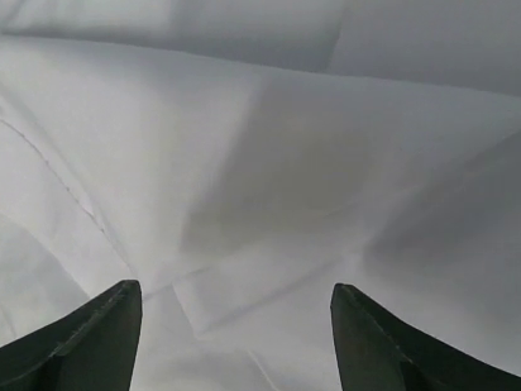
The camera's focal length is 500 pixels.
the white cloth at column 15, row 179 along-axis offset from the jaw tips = 83 millimeters
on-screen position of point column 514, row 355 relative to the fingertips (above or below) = below
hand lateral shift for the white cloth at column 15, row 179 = left by 103 millimeters
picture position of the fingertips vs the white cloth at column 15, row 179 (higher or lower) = lower
